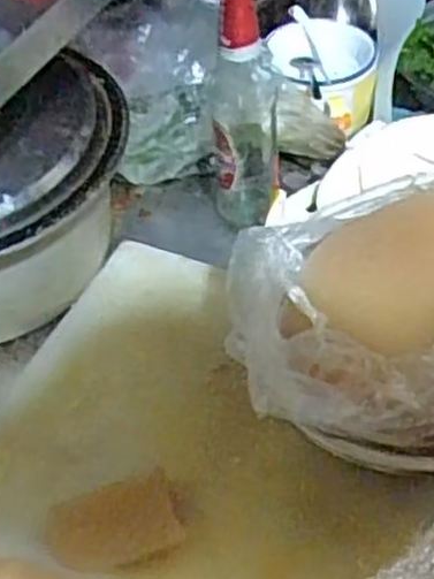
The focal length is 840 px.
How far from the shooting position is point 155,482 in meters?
0.654

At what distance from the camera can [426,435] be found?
0.561 m

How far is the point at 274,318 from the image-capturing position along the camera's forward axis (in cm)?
64.7

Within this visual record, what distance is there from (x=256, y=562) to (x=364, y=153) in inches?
17.45

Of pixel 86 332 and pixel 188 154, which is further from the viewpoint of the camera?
pixel 188 154

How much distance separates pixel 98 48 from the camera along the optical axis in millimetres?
829

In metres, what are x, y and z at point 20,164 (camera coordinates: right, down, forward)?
(-0.161, -0.102, 0.712)

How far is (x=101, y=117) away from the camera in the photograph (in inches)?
31.80

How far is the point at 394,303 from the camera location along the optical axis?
27.11 inches

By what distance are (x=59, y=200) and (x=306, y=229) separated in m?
0.206

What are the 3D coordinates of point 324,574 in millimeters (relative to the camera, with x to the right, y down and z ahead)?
(77, 206, 588)

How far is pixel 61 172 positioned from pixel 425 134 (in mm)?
367

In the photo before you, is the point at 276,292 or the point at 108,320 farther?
the point at 108,320

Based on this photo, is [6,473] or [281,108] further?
[281,108]

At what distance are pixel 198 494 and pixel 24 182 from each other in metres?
0.295

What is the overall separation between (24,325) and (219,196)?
236mm

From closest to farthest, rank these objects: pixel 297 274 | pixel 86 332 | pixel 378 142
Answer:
pixel 297 274 < pixel 86 332 < pixel 378 142

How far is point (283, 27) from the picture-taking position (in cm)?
96.1

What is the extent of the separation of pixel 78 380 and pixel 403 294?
0.292 m

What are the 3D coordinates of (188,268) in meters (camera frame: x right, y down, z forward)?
(-0.027, -0.020, 0.820)

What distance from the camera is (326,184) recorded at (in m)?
0.854

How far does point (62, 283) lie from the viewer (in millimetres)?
787

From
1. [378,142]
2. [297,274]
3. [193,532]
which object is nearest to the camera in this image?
[193,532]
